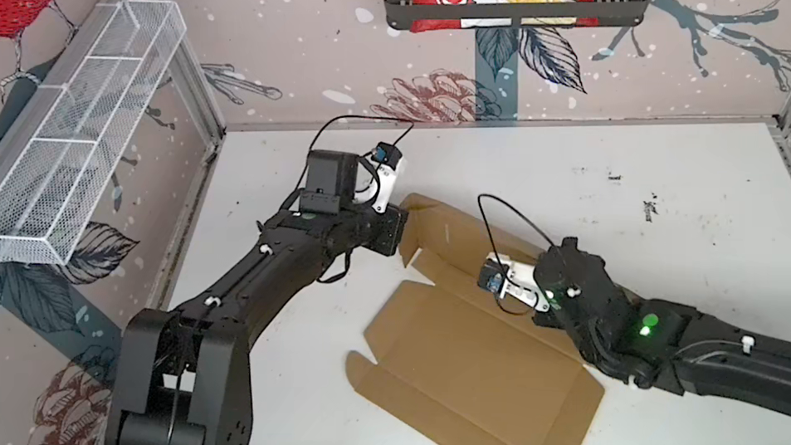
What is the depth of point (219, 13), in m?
1.082
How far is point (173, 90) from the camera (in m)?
1.142
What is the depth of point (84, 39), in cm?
85.4
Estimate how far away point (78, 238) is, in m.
0.687
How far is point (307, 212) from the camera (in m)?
0.727
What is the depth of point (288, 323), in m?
0.959
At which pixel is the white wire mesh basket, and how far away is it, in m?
(44, 211), 0.710 m
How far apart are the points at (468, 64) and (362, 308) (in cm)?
50.5
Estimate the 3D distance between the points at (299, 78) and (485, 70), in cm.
36.9
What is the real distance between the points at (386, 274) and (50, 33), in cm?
61.0
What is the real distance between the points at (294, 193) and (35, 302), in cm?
38.1
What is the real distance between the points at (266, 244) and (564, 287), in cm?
30.0
